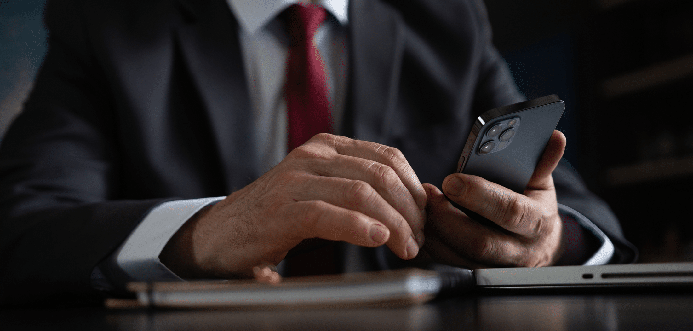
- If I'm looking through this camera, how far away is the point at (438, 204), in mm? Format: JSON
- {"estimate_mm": 346}
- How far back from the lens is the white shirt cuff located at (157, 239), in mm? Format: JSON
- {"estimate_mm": 367}
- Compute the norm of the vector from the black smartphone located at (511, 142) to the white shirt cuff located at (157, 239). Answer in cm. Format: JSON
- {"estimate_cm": 25.1}
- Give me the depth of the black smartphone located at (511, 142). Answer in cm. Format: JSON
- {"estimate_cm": 31.1}
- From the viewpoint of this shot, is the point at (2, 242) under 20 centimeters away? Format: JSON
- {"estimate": false}
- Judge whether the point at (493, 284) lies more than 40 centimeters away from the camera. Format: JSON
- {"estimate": false}
